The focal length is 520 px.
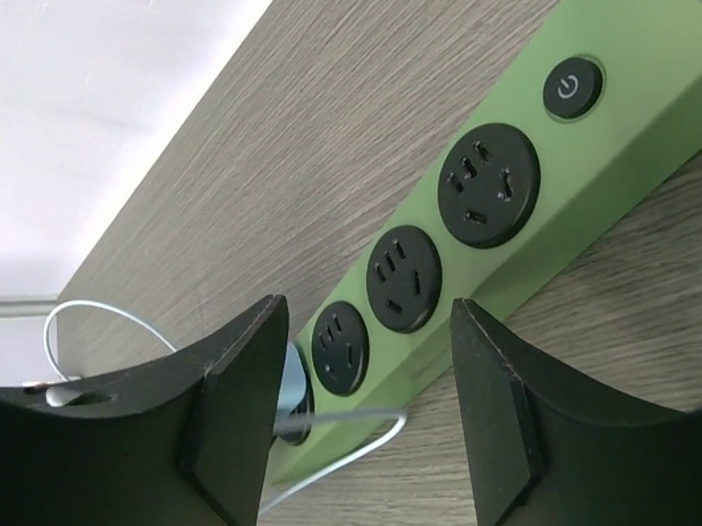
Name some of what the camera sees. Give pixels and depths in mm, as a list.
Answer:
- plug (298, 389): 211 mm
- strip (612, 91): 118 mm

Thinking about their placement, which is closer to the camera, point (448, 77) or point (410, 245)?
point (410, 245)

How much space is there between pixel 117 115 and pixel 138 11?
0.12m

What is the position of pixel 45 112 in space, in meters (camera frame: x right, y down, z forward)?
(-0.229, -0.113, 0.394)

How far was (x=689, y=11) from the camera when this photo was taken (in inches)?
4.14

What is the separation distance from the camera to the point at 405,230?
0.565 ft

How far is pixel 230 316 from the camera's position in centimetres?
34.4

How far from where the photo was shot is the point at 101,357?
603 millimetres

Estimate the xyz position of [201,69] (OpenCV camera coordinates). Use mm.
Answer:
(-107, -139, 373)

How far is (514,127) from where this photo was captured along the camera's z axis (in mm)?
139

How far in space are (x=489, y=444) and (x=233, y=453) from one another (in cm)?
4.9

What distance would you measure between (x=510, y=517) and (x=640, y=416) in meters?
0.03

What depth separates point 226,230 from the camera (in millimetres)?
351

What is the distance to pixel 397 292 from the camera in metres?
0.17

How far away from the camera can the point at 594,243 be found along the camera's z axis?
0.15 meters

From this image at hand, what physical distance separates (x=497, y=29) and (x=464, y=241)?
84 mm

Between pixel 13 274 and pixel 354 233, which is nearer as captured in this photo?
pixel 354 233

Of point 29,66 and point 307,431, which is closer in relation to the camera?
point 307,431
